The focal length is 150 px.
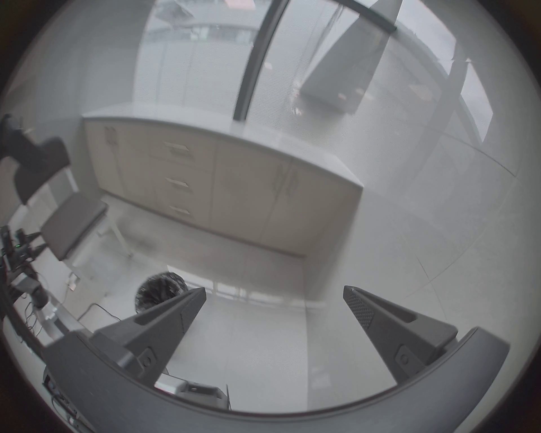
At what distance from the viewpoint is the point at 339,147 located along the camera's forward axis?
105.6cm

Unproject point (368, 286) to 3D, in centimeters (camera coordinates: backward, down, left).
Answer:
(-50.8, 29.0, -41.3)

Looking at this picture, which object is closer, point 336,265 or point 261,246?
point 336,265

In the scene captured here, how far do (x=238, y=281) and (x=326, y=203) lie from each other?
75.8 centimetres

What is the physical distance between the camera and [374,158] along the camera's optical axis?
0.653 m

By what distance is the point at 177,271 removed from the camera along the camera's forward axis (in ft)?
2.711

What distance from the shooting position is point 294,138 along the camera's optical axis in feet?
3.469

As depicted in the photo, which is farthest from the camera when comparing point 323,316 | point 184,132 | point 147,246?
point 147,246

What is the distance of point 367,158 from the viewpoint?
71.5 centimetres

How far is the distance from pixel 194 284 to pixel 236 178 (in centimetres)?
70.4

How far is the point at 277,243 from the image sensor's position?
3.553ft

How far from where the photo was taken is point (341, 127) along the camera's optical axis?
970 millimetres

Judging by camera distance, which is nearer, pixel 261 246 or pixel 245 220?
pixel 245 220

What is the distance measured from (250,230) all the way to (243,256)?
0.754 feet

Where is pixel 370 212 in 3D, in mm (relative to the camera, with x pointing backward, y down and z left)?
(-618, -21, -484)

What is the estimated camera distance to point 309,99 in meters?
0.865

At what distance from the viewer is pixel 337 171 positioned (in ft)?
2.386

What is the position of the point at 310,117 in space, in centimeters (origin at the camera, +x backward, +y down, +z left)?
(-94.5, -74.8, -30.2)

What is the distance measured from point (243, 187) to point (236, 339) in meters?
0.860

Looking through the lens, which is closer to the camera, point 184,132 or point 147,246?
point 184,132

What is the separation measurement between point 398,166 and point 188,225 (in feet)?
4.639

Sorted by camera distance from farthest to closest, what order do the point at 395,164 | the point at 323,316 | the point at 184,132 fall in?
1. the point at 323,316
2. the point at 184,132
3. the point at 395,164

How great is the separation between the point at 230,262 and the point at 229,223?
11.11 inches
